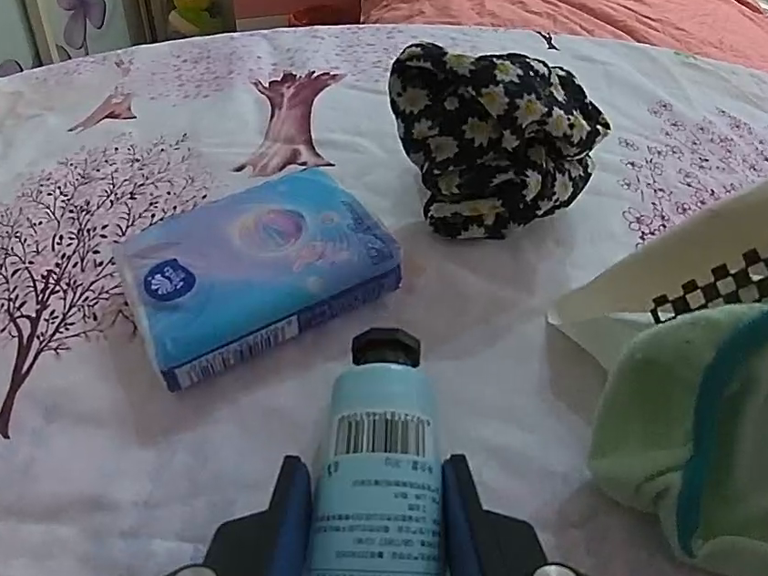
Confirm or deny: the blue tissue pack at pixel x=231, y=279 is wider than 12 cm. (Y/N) N
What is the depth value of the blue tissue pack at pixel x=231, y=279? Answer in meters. approx. 0.139 m
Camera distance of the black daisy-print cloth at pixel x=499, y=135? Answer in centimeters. approx. 14.5 cm
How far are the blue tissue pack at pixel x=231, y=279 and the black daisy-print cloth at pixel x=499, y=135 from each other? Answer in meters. approx. 0.082 m
